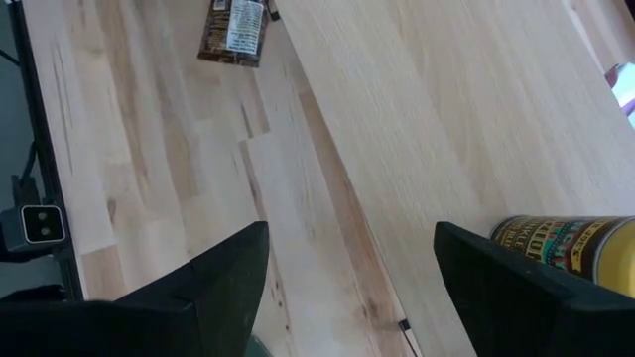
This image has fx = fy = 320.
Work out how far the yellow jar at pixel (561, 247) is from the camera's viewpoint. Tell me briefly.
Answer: Along the camera's viewing axis, the yellow jar at pixel (561, 247) is 14.6 centimeters out.
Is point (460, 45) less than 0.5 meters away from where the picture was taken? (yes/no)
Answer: yes
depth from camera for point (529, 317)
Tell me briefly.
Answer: The camera is separated from point (529, 317) by 6.4 centimeters.
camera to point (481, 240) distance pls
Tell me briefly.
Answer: The distance between the lens and point (481, 240) is 9.0 centimeters.
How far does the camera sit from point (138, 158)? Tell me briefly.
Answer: The distance between the lens and point (138, 158) is 39.6 centimeters.
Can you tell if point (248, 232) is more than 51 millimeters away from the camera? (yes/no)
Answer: yes
